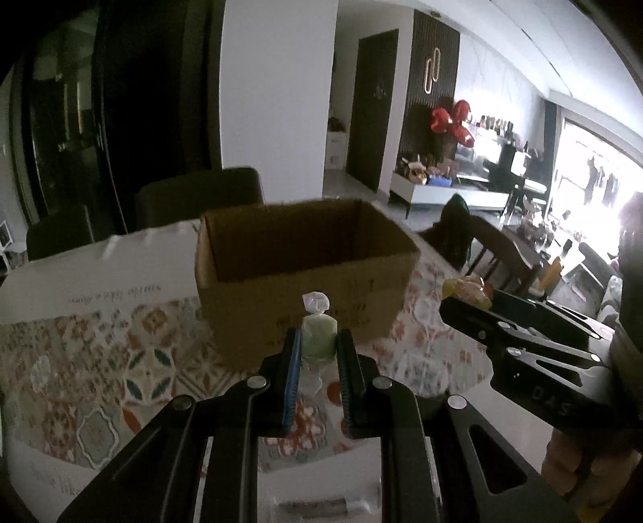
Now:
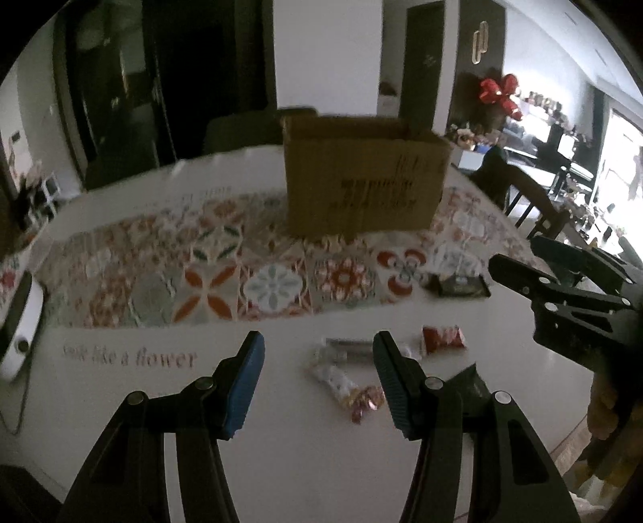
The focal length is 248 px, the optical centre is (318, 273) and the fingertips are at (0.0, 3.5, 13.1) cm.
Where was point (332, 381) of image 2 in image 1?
out of view
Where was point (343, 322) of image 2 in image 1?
[295, 479]
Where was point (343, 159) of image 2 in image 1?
[277, 298]
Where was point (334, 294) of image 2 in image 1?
[282, 448]
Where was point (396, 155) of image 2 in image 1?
[344, 282]
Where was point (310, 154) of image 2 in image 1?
[236, 298]
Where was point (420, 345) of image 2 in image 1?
[378, 493]
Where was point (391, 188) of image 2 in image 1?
[339, 316]
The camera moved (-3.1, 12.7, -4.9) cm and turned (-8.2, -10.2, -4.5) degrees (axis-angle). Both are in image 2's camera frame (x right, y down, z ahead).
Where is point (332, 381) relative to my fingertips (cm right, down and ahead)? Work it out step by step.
Match in image 1: out of view, so can't triangulate
Depth by eye ≈ 21.7 cm
Right of the camera ≈ 1.3 cm
Down from the camera ≈ 10.1 cm
Offset = (right, down, depth) - fingertips = (1.3, 10.1, 21.7) - (0.0, 3.5, 13.1) = (1.3, 6.6, 8.6) cm
Would closing now pinch that exact spot? no
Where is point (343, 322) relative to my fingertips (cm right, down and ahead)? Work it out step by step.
Match in image 1: (295, 479)
Lens distortion: too large to triangulate
Depth by eye ≈ 26.8 cm
Right of the camera = (x - centre x) * depth / focal length = (343 - 318) * 26.8 / 248 = 2.7 cm
Down from the camera = (y - centre y) * depth / focal length = (322 - 273) * 26.8 / 248 = 5.3 cm
Offset = (right, down, depth) - fingertips = (2.7, 5.3, 26.8) - (0.0, 3.5, 13.1) = (2.7, 1.8, 13.7) cm
Would closing now pinch that exact spot? no
